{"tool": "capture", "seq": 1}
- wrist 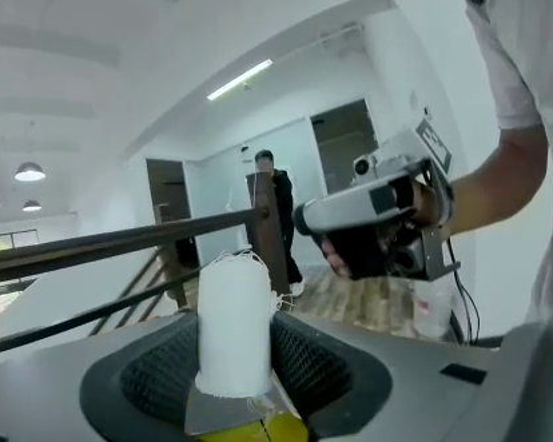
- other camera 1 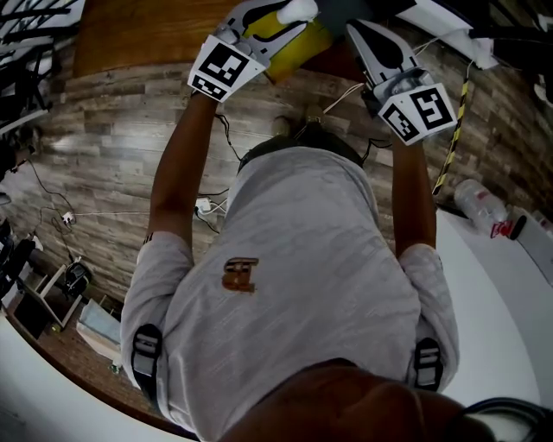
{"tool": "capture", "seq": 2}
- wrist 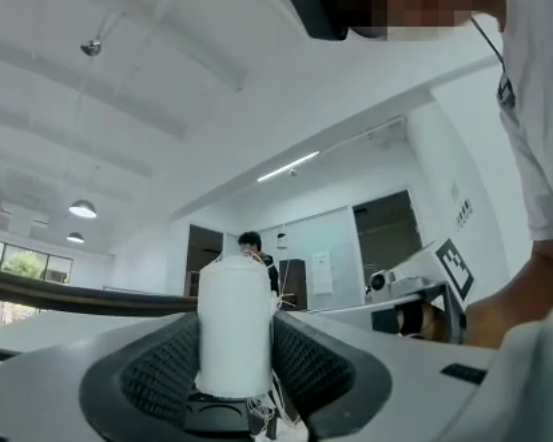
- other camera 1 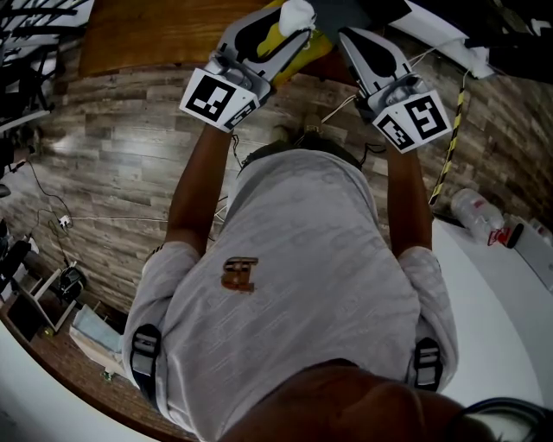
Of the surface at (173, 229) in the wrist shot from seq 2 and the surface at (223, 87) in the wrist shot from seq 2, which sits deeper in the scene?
The more distant is the surface at (173, 229) in the wrist shot from seq 2.
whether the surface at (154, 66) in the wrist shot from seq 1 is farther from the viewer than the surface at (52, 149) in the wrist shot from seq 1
No.
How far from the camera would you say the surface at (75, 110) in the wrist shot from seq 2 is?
Its depth is about 7.6 feet.
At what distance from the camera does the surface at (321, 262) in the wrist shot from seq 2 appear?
Somewhere near 13.0 feet.
